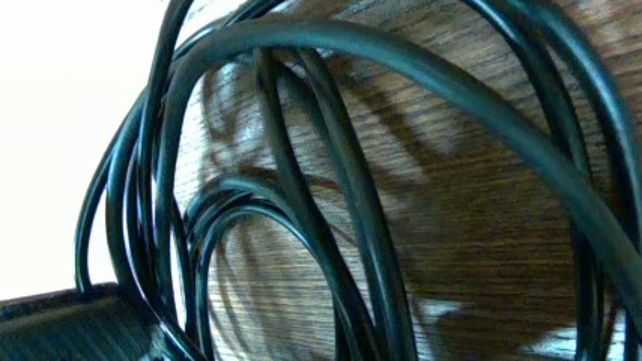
What is the depth separation between the spot at <295, 116> and the spot at <221, 167>, the farther of the two?
1.0 in farther.
What is the depth separation between the spot at <259, 143> and the spot at <89, 81>, the farther of the two?
2.4 in farther.
What is the depth separation between the spot at <552, 48> and the spot at <203, 92>, the farther of the two?
2.5 in farther.
